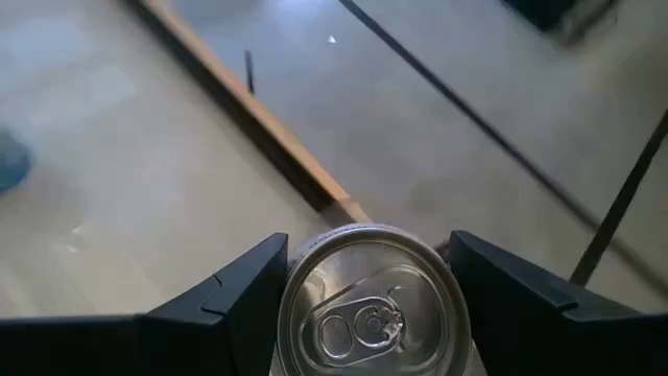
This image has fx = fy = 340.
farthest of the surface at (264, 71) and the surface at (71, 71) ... the surface at (264, 71)
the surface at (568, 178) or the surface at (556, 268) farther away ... the surface at (568, 178)
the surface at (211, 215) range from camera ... 35 centimeters
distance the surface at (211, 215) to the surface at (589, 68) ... 278 centimeters
